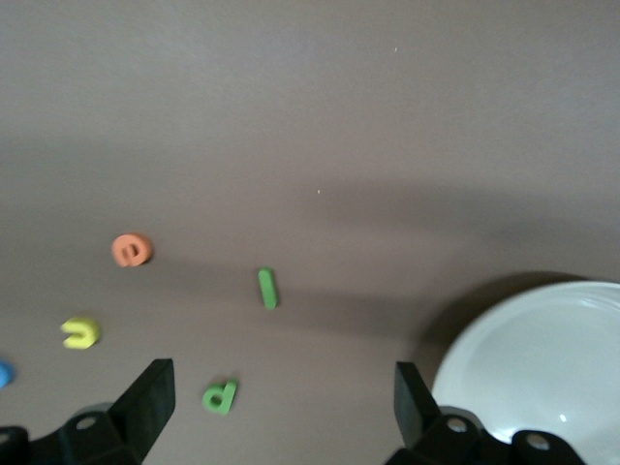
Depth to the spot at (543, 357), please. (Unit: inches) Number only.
11.2

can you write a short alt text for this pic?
a gripper's view of small colorful letter shapes scattered on a grayish surface beside a round white dish.

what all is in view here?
some small colorful letter-shaped pieces, a round white dish and two black gripper fingers on a plain grayish surface.

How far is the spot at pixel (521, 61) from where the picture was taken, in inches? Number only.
9.4

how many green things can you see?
two

